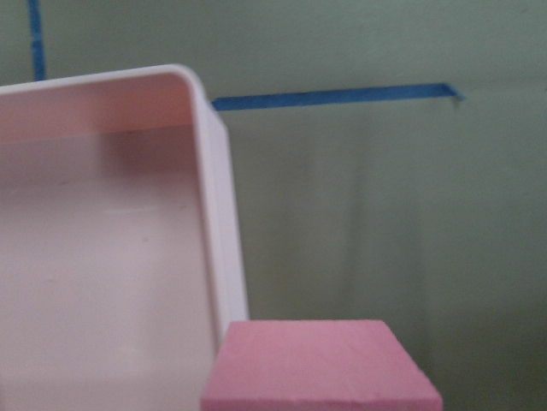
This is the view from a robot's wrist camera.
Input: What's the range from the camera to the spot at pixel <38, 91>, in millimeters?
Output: 204 millimeters.
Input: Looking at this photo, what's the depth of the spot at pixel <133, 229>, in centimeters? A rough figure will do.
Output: 31 centimeters.
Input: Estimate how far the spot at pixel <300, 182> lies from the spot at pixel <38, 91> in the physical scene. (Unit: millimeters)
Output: 175 millimeters.
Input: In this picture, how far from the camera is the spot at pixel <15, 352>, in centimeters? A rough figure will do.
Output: 32 centimeters.
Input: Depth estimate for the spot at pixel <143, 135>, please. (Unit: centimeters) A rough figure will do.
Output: 30 centimeters.
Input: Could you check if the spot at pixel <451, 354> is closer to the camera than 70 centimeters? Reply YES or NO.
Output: YES.
